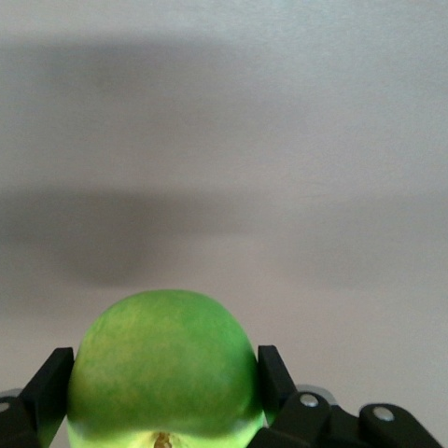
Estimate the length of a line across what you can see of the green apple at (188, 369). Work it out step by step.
Physical span ≈ 7.2 cm
Edge pixels: (73, 369), (256, 369)
Span in pixels = 256 - 73 = 183 px
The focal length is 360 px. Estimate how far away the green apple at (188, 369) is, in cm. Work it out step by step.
Distance from the camera = focal length · physical span / span in pixels = 360 · 7.2 / 183 = 14.2 cm
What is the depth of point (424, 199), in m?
0.28
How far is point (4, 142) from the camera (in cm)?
26.4
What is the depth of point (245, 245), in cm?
30.1
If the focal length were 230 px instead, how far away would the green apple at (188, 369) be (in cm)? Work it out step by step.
Distance from the camera = focal length · physical span / span in pixels = 230 · 7.2 / 183 = 9.0 cm
